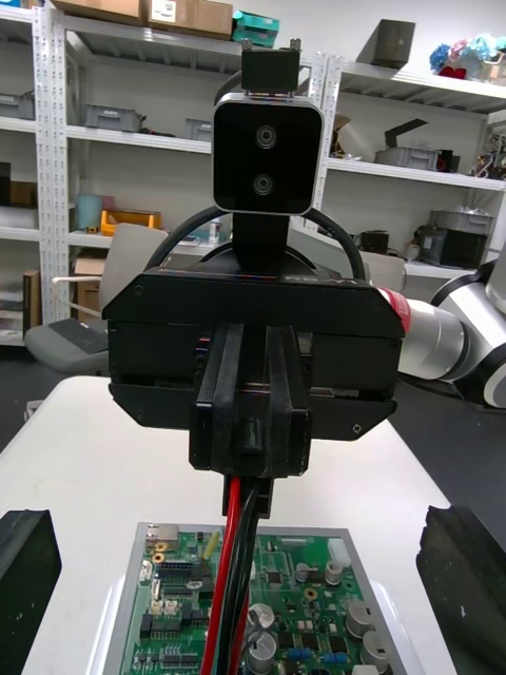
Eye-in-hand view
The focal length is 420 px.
[request] Do you think the spot at (221,349) or the spot at (18,82) is closer to the camera?
[reply] The nearer one is the spot at (221,349).
[request] Tell me how far into the scene the spot at (482,551) sits, measured from the camera. Give it in meters.
[reply] It's roughly 0.09 m from the lens.
[request] How far are the spot at (104,288) and the spot at (482,551) from each other? Give it in meters.
[reply] Around 2.19 m, point to point.
[request] Less than 5 m from the camera: is that where the spot at (64,99) is? (Y/N)
[reply] Y
[request] Estimate the camera's range to the spot at (104,288). Give it in meters.
[reply] The camera is 2.11 m from the spot at (104,288).
[request] Can you tell how far the spot at (75,384) is from the camera? Give it in meters.
[reply] Roughly 0.93 m.
[request] dist the spot at (381,22) to the spot at (64,99)? Give it in meters.
[reply] ~1.80 m
